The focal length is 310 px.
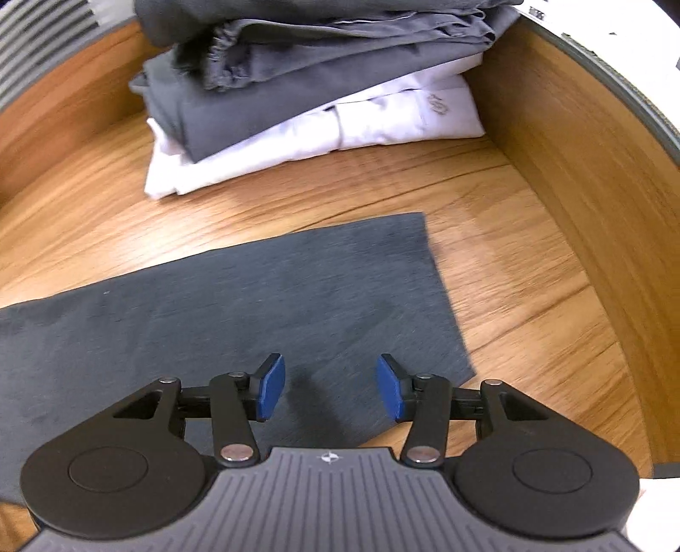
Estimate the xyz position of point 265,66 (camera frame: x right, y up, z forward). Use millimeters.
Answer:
(-38, 129, 154)

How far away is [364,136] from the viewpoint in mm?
234

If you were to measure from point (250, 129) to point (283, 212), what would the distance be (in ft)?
0.22

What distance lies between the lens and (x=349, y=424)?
0.540 feet

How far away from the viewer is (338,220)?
0.22 m

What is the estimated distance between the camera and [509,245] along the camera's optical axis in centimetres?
21.1

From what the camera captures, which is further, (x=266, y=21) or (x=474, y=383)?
(x=474, y=383)

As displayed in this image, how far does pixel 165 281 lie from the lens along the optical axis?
0.20 m

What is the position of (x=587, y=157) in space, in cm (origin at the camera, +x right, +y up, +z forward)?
(18.8, 9.0, 15.9)

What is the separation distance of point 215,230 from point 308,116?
4.38 inches

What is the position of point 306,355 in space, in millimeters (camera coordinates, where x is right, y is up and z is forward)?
(-14, -43, 182)

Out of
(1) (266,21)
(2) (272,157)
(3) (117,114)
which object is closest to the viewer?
(1) (266,21)

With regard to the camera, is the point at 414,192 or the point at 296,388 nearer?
the point at 296,388

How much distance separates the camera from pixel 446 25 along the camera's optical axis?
0.493 ft

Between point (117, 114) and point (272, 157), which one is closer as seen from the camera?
point (272, 157)

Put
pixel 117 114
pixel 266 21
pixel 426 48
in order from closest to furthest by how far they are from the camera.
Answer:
pixel 266 21
pixel 426 48
pixel 117 114

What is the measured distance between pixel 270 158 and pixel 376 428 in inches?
8.04

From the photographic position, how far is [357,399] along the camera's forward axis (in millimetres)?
171

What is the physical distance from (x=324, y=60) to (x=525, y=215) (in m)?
0.19

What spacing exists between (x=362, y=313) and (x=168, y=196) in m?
0.20

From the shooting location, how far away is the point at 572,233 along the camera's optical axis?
20.1 centimetres

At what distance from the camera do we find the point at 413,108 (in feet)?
0.76

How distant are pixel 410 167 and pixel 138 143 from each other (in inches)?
11.56
